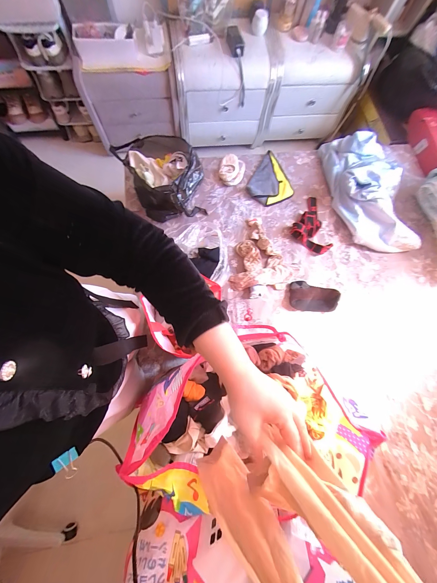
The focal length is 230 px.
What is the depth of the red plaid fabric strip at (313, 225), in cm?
97.6
